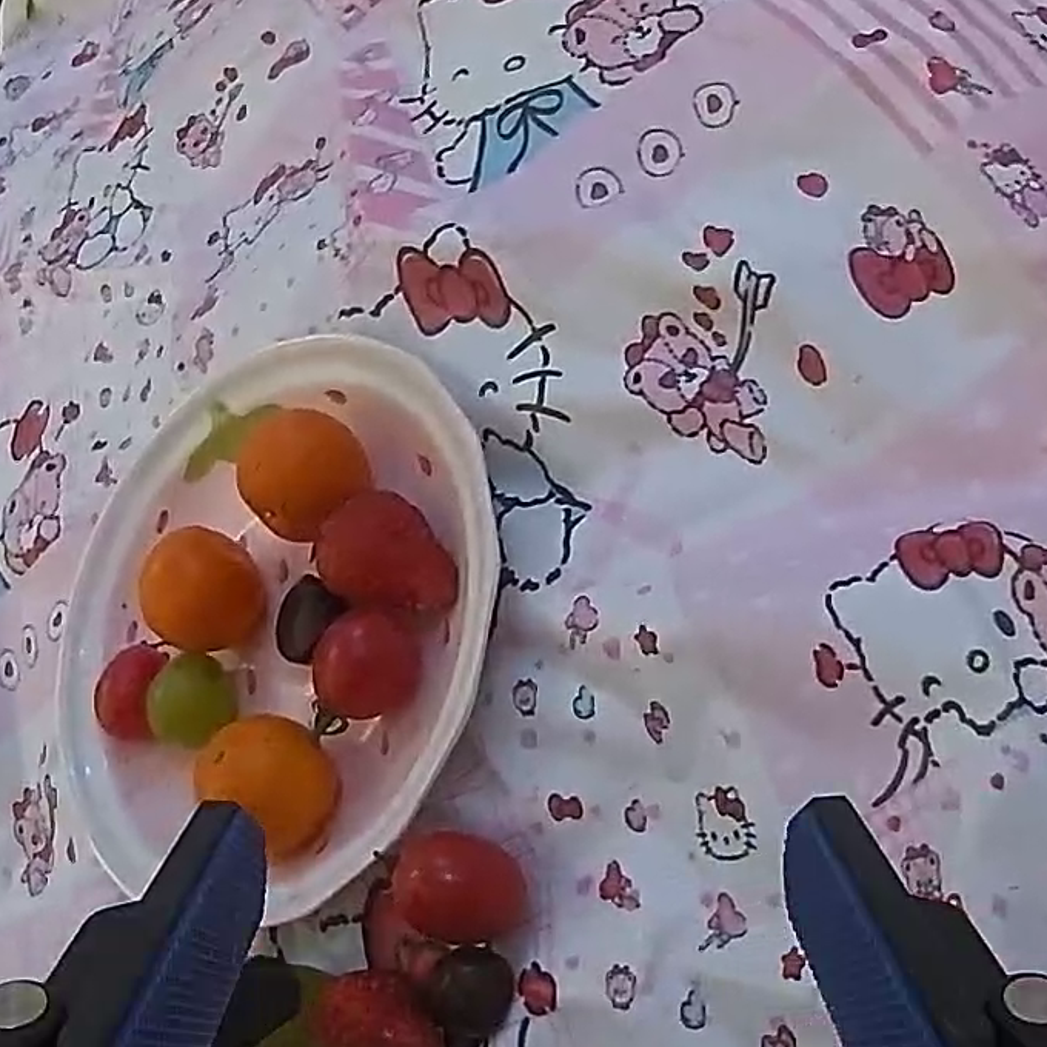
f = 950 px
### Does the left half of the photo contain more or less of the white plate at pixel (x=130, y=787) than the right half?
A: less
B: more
B

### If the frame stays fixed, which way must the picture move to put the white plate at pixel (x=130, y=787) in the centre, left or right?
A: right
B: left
A

